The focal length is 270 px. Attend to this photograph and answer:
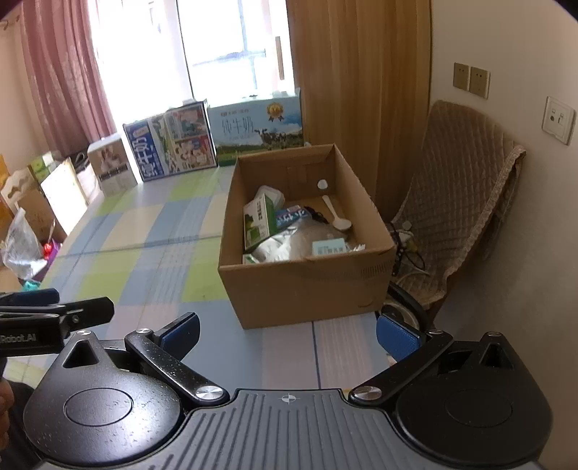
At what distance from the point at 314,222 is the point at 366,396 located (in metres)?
0.420

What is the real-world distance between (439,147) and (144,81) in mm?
1705

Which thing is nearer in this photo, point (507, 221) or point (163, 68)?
point (507, 221)

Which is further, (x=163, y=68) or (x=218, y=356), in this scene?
(x=163, y=68)

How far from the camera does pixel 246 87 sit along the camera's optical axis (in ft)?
5.314

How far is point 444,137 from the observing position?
0.666 metres

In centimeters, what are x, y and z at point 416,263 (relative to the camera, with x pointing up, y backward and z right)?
(-7.1, -87.6, 47.0)

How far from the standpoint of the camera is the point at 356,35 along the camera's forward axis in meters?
0.619

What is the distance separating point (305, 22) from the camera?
0.597 metres

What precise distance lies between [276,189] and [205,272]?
22.8cm

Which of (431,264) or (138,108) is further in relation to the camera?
(138,108)

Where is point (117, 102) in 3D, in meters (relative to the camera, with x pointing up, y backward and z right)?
(0.918, -1.313, -1.087)

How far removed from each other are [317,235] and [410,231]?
66.5 centimetres

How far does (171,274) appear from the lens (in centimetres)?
47.4

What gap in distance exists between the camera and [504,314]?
57.2 cm

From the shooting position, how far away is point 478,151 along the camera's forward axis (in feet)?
1.800

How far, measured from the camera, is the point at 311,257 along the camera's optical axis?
0.893 feet

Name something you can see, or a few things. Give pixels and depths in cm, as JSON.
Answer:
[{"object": "quilted chair", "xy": [459, 203], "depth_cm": 64.9}, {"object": "open cardboard box", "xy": [307, 286], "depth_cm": 29.2}, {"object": "blue carton", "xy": [293, 217], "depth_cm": 47.8}, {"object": "silver foil bag", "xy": [285, 246], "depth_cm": 39.0}, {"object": "white spoon", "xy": [343, 225], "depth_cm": 49.6}, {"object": "green milk carton", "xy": [260, 221], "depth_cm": 46.4}]
